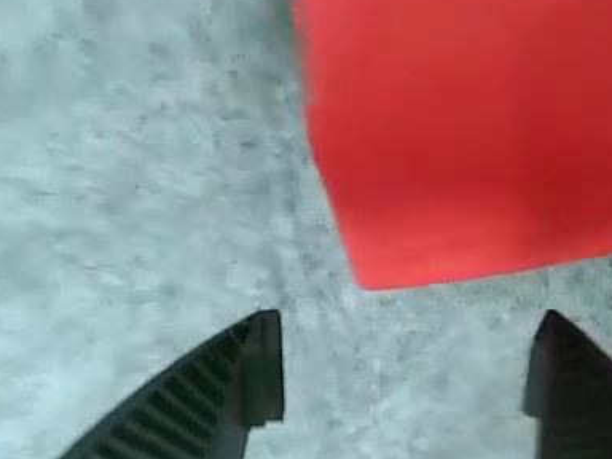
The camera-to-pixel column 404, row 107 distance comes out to 15.6 cm.
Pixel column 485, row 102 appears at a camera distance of 15.3 cm.
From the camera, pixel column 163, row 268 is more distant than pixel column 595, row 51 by 3.3 cm.
